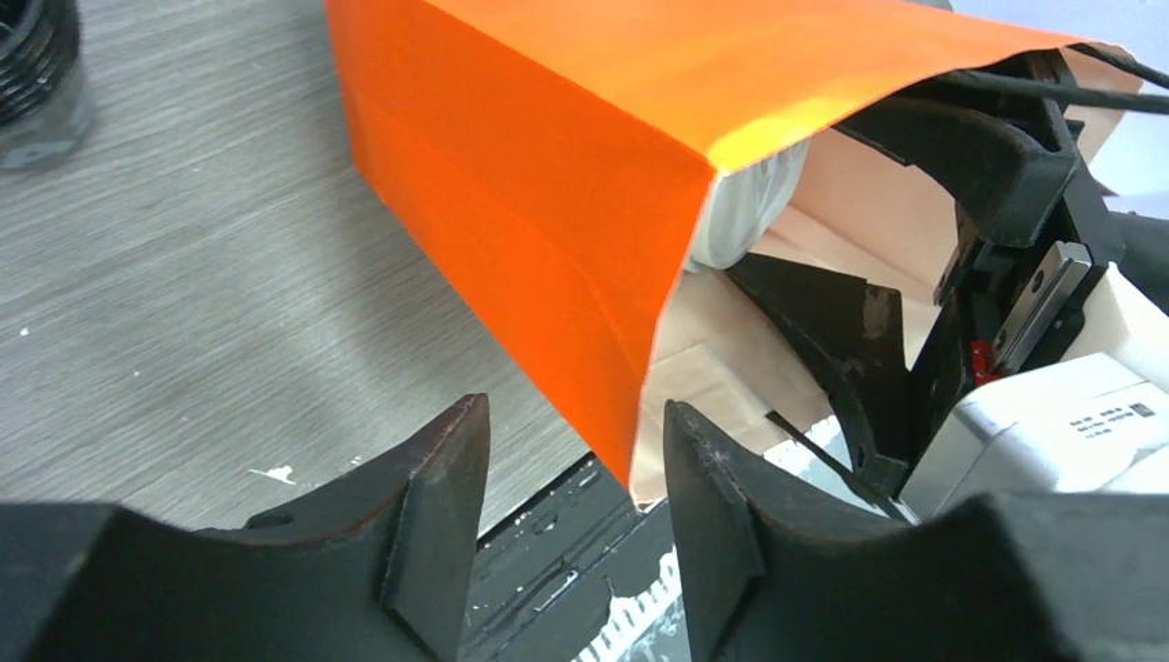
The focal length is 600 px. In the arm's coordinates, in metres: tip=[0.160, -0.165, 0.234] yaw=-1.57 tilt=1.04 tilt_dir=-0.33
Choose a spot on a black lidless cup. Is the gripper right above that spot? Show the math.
Black lidless cup: at (46, 104)
Spot straight below the gripper: (392, 394)
Error right in the picture ≈ -0.138 m
Error up in the picture ≈ 0.101 m
Picture right, in the arm's axes = (cos(yaw), sin(yaw)) = (cos(-1.57), sin(-1.57)) = (0.001, -1.000)
Picture up, in the arm's axes = (-sin(yaw), cos(yaw)) = (1.000, 0.001)
Move = error right × picture right + error up × picture up = -0.138 × (0.001, -1.000) + 0.101 × (1.000, 0.001) = (0.101, 0.138) m
Goal = tip + move = (0.160, -0.165) + (0.101, 0.138) = (0.261, -0.027) m
Distance to move = √(0.101² + 0.138²) = 0.171 m
Lined up (within 0.02 m)? 0.171 ≥ 0.02, so no
